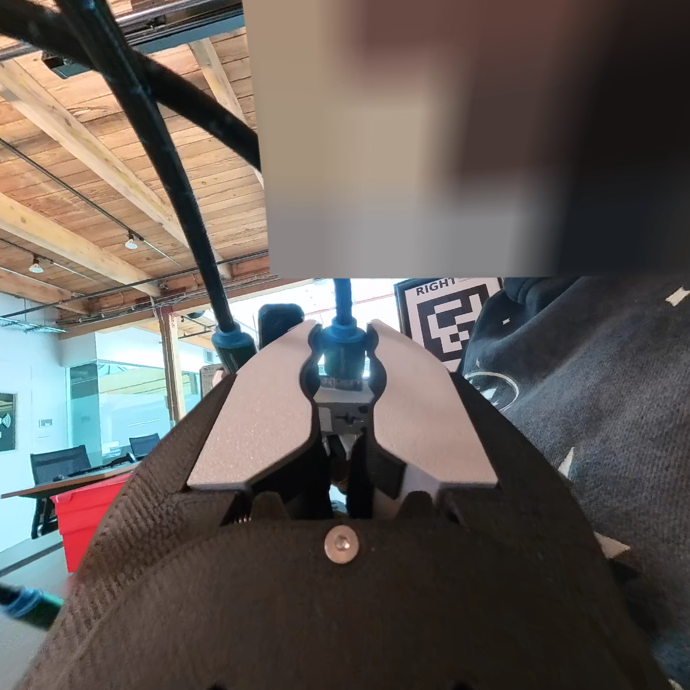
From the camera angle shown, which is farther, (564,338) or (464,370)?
(464,370)

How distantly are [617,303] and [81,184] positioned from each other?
4164 millimetres

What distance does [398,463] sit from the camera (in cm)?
6.7

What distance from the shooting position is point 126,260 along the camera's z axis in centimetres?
418.8

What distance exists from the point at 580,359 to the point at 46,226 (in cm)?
466.2

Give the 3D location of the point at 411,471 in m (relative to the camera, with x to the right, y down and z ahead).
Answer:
(0.015, 0.028, 0.065)

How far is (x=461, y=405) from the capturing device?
8.2 cm

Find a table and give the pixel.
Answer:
(74, 481)

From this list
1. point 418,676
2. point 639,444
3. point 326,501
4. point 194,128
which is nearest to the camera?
point 418,676

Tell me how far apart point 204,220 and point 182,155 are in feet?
3.233

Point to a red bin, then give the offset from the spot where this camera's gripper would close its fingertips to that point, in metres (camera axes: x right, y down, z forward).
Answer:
[86, 519], offset (-0.348, 0.244, 0.246)

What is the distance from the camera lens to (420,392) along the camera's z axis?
3.38 inches

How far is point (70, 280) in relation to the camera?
4330mm

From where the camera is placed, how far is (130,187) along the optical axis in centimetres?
274.6

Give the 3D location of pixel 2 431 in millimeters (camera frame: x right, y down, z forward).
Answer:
(-4558, 1151, 3855)

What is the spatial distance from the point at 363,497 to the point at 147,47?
2580 millimetres

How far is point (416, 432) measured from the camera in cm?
7.4

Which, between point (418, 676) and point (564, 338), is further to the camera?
point (564, 338)

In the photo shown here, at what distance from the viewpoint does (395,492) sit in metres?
0.073
